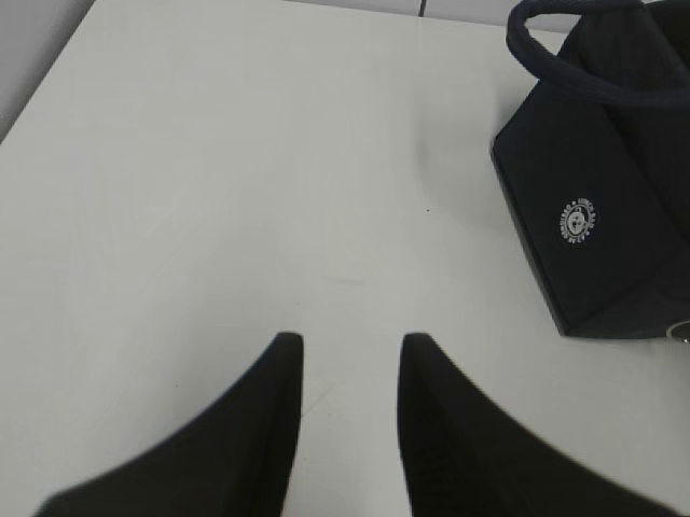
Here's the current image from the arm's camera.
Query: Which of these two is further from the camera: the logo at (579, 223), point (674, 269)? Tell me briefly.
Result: The logo at (579, 223), I'd say.
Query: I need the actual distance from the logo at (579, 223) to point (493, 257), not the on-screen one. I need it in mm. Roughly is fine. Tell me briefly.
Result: 76 millimetres
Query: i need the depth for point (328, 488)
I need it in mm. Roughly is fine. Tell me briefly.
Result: Looks like 323 millimetres.
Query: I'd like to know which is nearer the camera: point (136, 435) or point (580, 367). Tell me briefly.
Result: Point (136, 435), by the look of it.
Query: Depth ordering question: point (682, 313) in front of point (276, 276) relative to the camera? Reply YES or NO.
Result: YES
